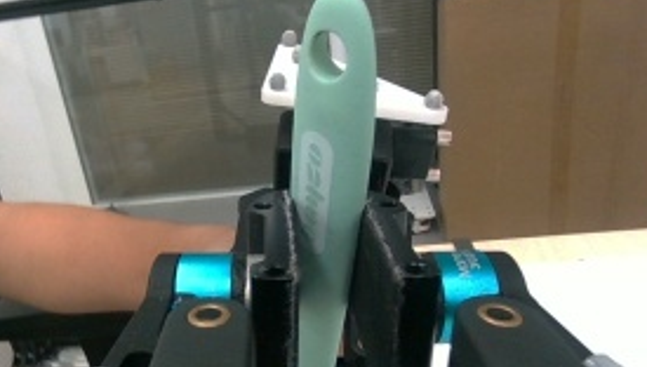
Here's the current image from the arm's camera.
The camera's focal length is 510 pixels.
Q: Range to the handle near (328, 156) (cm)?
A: Approx. 9.7 cm
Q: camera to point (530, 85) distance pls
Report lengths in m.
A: Approx. 1.809 m
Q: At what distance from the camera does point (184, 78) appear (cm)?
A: Approx. 250.5 cm
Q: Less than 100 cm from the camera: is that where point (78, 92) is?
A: No
